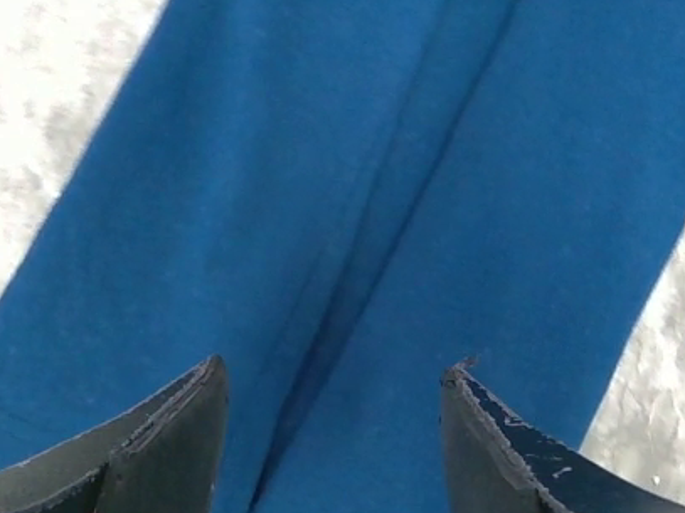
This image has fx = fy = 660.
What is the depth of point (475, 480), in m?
0.108
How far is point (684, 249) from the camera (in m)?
0.260
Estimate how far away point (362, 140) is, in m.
0.244
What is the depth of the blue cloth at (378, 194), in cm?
24.7
